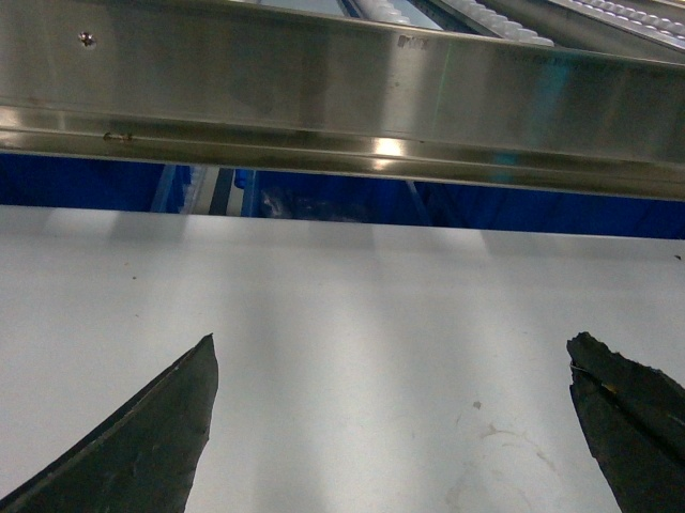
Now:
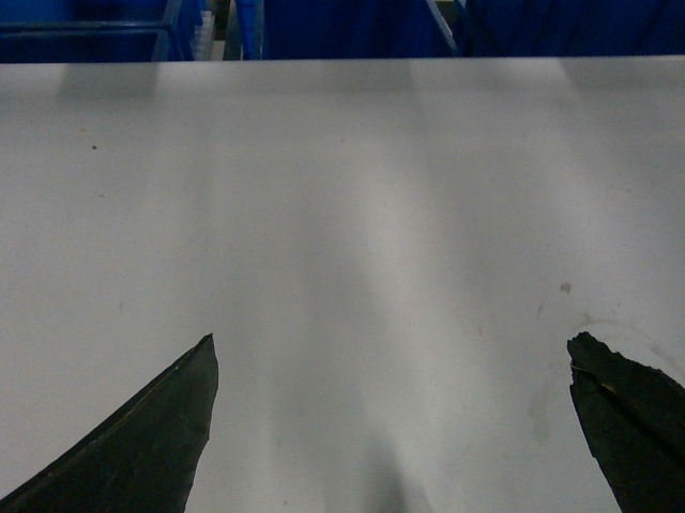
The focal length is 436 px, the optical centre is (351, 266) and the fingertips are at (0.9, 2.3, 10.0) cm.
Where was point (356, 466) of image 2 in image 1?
out of view
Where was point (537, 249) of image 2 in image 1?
[457, 374]
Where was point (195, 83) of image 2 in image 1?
[213, 232]
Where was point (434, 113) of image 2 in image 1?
[388, 266]
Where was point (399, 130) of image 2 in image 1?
[362, 278]
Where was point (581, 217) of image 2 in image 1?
[490, 351]
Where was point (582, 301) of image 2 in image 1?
[488, 416]
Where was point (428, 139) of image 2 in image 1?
[382, 286]
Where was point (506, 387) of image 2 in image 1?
[430, 479]
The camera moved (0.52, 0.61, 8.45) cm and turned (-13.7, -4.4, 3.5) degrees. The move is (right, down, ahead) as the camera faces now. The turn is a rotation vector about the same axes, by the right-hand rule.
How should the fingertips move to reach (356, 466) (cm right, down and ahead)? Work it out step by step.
Match in image 1: out of view, so can't triangulate
Depth ≈ 17.1 cm
Right of the camera = (x - centre x) × depth / focal length = (356 - 351) × 17.1 / 436 = 0.2 cm
Down from the camera = (y - centre y) × depth / focal length = (466 - 266) × 17.1 / 436 = 7.8 cm
From the fingertips = (right, down, depth) - fingertips = (0.2, 7.8, 17.1) - (0.9, 2.3, 10.0) = (-0.7, 5.5, 7.1) cm
Is that point where the fingertips would close? no
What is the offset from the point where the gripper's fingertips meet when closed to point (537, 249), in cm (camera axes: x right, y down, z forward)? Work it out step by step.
Match in image 1: (457, 374)
Lens distortion: small
Without the rotation = (457, 374) rotated by (13.7, 4.4, -3.5) degrees = (493, 261)
Parallax in x = 493 - 537 = -44 px
Pixels from centre = 493 - 351 = 142 px
Depth = (focal length × move right - pixels from centre × move ahead) / parallax = (436 × 0.52 - 142 × 8.45) / (-44) = (226.72 - 1199.9) / (-44) = -973.18 / (-44) = 22.1 cm
Right of the camera = (x - centre x) × depth / focal length = (537 - 351) × 22.1 / 436 = 9.4 cm
Down from the camera = (y - centre y) × depth / focal length = (249 - 266) × 22.1 / 436 = -0.9 cm
From the fingertips = (right, down, depth) - fingertips = (9.4, -0.9, 22.1) - (0.9, 2.3, 10.0) = (8.5, -3.2, 12.1) cm
Is that point where the fingertips would close? no
